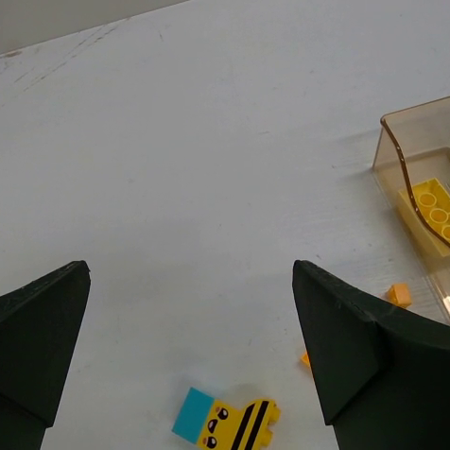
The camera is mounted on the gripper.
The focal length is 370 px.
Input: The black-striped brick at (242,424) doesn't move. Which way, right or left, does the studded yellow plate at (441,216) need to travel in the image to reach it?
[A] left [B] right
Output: A
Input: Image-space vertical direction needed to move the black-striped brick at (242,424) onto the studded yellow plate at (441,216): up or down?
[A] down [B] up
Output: B
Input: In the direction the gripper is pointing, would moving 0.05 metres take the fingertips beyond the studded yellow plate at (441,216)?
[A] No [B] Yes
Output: A
